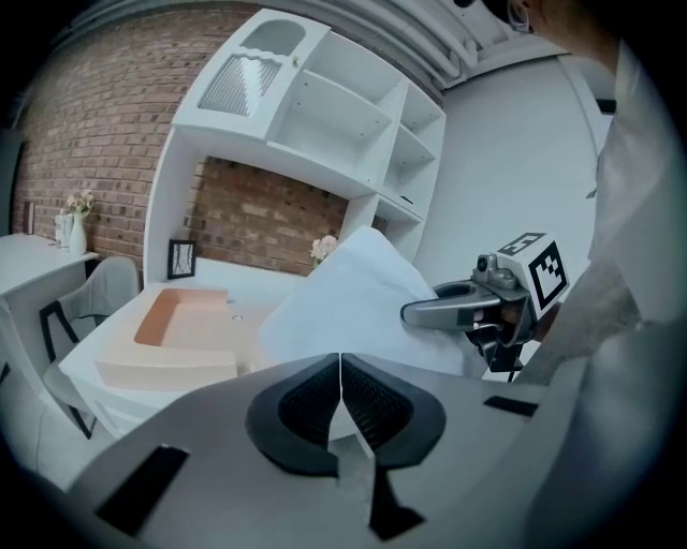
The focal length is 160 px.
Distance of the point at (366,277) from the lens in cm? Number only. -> 18.0
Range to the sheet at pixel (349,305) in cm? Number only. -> 18.2
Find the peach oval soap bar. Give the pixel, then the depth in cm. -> Not in this picture.
